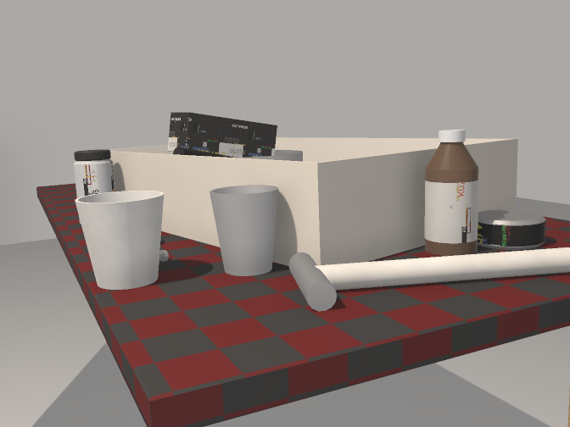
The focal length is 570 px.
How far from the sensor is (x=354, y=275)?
0.546 m

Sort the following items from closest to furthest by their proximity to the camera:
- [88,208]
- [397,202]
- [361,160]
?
[88,208] < [361,160] < [397,202]

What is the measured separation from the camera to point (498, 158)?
0.814 m

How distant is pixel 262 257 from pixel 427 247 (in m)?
0.208

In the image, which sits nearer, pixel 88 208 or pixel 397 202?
pixel 88 208

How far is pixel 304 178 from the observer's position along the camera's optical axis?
0.609 meters

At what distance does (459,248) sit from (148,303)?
0.358 m

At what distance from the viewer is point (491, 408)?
1.916 metres

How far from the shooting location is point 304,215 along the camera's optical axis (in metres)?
0.619

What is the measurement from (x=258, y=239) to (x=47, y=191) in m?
1.032

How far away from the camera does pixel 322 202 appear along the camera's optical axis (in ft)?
1.975

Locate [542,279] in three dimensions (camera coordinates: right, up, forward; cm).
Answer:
(25.3, -6.5, 56.9)

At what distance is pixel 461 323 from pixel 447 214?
0.220 m

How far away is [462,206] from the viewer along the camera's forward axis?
0.658 metres

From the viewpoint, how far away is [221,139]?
1016mm

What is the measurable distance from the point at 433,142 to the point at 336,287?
0.482m

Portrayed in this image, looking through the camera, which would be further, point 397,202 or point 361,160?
point 397,202

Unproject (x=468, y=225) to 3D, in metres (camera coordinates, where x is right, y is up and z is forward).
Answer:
(0.211, -0.014, 0.664)

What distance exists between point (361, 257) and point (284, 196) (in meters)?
0.112

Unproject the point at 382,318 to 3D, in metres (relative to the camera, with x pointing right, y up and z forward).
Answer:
(0.081, -0.088, 0.477)

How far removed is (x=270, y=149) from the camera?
42.75 inches

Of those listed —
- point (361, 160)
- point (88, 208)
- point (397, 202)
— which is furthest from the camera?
point (397, 202)
